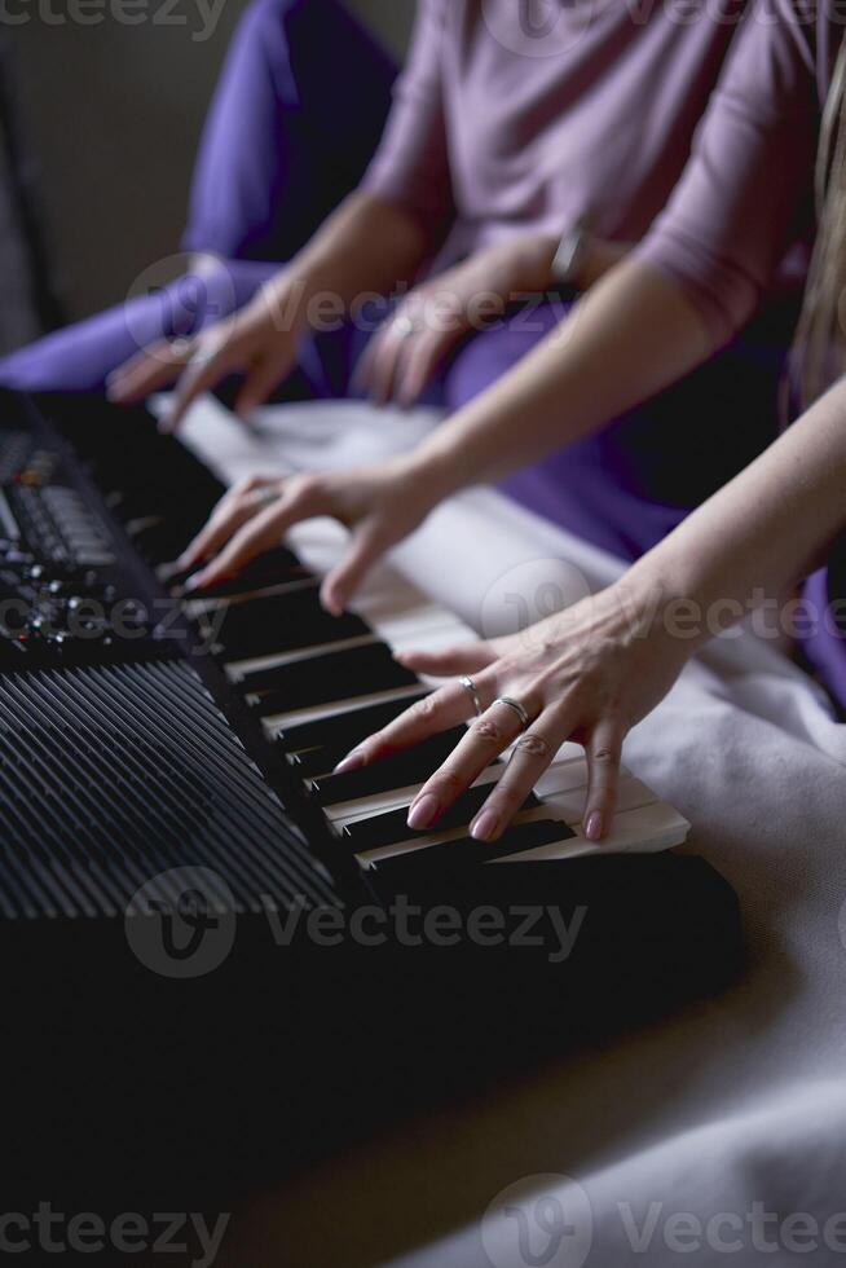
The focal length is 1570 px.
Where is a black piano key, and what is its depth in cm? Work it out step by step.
Position in the image: (467, 853)
Edges: (374, 876), (571, 830)
Size in the image = √((571 - 374)² + (876 - 830)²) = 202 px
Actual size ≈ 8.0 cm
Depth = focal length × actual size / size in the image = 1570 × 8.0 / 202 = 62.2 cm
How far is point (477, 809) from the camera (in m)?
0.65
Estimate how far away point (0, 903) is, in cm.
54.7
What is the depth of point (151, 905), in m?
0.56
